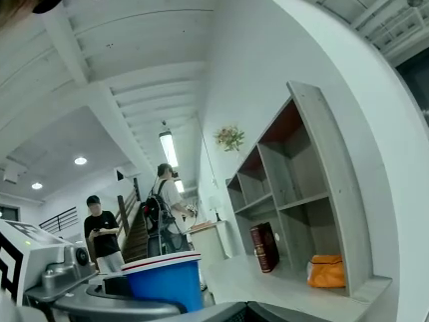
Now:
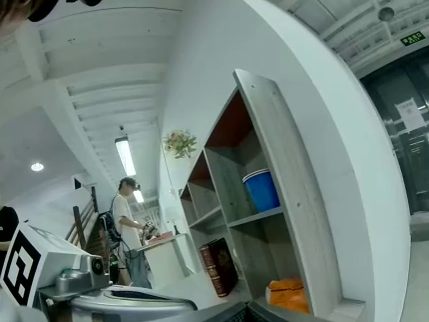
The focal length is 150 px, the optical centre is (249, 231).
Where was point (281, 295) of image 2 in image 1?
[321, 268]
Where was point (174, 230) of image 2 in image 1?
[215, 217]
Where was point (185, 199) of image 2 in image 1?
[231, 188]
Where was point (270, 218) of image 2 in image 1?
[315, 203]
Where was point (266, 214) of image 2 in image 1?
[312, 199]
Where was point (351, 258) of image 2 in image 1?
[382, 238]
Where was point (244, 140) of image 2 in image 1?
[292, 136]
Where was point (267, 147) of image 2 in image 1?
[316, 144]
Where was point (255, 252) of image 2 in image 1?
[299, 233]
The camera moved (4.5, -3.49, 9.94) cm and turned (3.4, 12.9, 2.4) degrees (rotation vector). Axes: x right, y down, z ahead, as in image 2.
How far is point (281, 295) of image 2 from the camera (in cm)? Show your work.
In image 1: (321, 268)
Lens distortion: too large to triangulate
Depth ≈ 38.0 cm
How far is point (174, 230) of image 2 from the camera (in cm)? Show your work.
In image 1: (215, 217)
Lens distortion: too large to triangulate
Depth ≈ 181.8 cm
